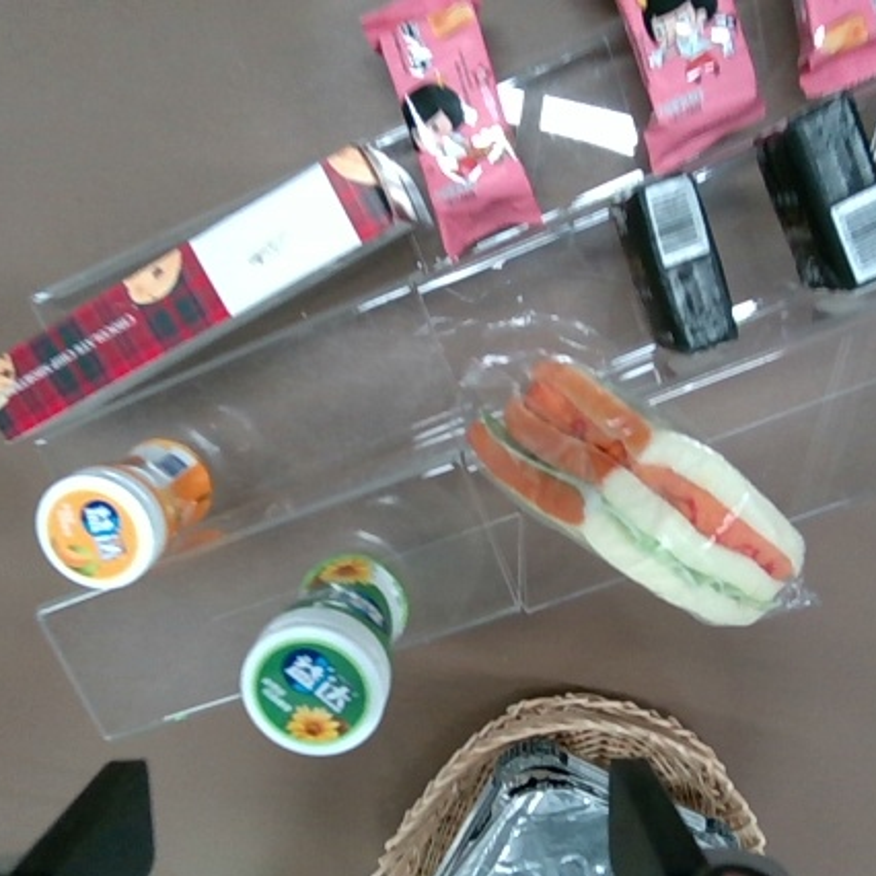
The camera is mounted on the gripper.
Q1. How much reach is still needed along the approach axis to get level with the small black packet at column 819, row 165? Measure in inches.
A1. about 6.9 inches

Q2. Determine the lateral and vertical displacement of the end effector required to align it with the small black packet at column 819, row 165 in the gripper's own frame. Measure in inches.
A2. 6.2 inches to the right and 6.4 inches up

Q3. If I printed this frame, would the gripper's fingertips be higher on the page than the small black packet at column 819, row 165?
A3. no

